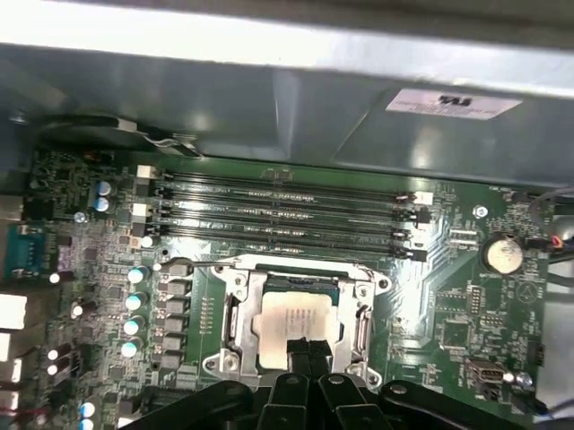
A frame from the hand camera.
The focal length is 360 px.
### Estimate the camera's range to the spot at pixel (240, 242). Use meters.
That's 0.205 m.

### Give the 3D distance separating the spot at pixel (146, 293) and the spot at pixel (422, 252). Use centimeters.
Looks like 15.7 cm.

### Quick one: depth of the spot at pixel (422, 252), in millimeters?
Around 188 mm.

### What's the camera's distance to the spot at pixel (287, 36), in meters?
Depth: 0.055 m.

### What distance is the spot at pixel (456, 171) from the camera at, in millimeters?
Looks like 191 mm.

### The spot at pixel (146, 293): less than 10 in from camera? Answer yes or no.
Yes.

